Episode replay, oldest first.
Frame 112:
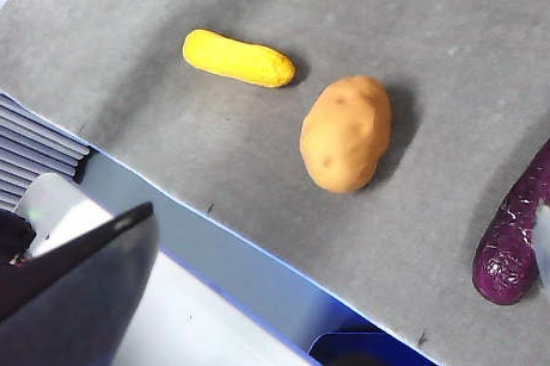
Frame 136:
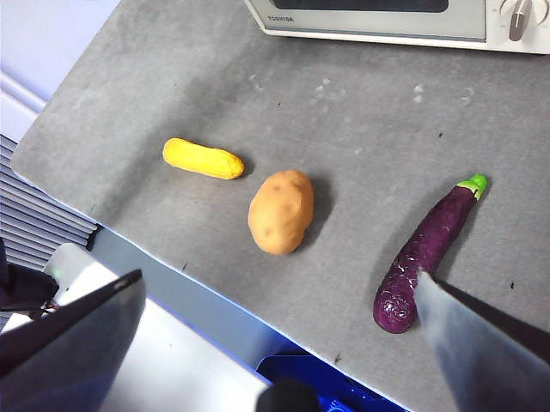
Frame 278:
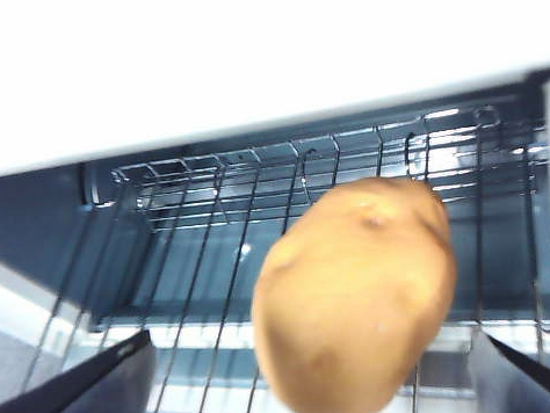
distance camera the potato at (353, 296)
152 millimetres
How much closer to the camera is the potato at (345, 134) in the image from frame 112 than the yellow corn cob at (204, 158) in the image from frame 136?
106 millimetres
